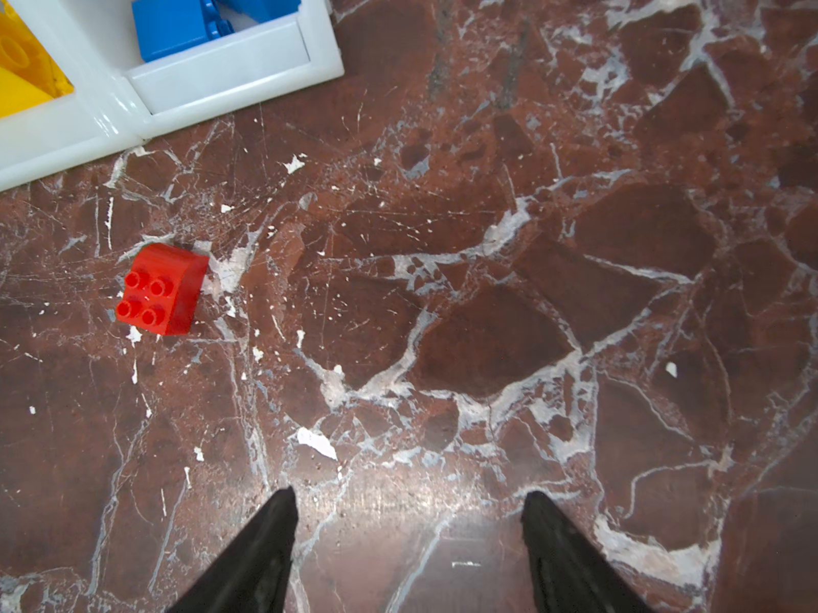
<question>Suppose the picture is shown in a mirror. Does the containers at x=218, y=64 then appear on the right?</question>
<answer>Yes.</answer>
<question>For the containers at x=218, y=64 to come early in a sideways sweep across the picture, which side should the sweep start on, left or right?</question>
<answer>Left.</answer>
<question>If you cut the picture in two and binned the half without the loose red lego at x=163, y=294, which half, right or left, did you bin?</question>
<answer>Right.</answer>
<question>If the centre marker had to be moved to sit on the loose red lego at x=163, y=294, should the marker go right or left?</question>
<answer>Left.</answer>
